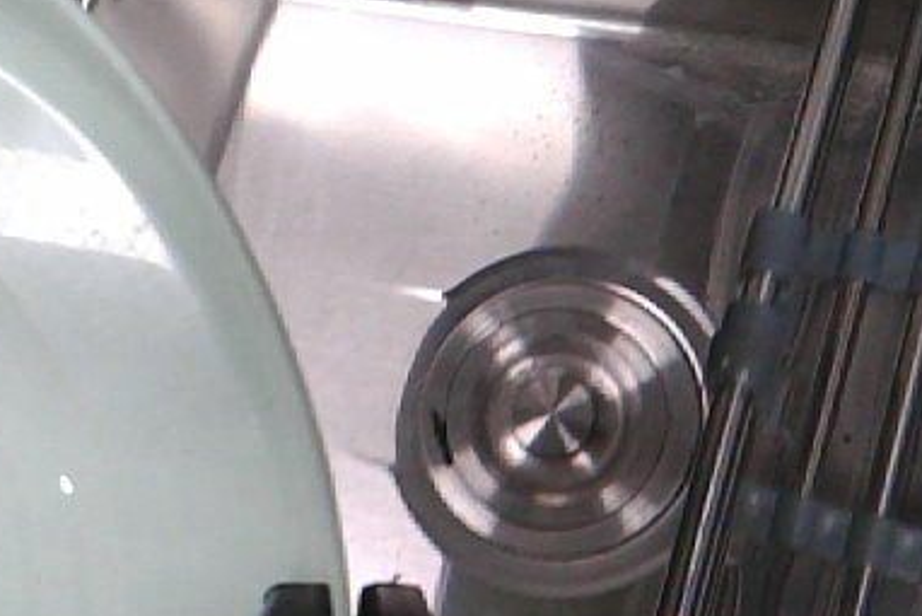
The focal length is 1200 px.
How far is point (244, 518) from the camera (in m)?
0.15
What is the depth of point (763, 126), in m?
0.47
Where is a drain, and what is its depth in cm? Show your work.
Position in the image: (551, 411)
Endpoints: (508, 588), (590, 255)
Span in pixels = sqrt((590 - 508)^2 + (588 - 255)^2) = 343 px
Actual span: about 13.7 cm
Distance = focal length * actual span / span in pixels = 1200 * 13.7 / 343 = 47.9 cm
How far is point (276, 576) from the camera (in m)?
0.15
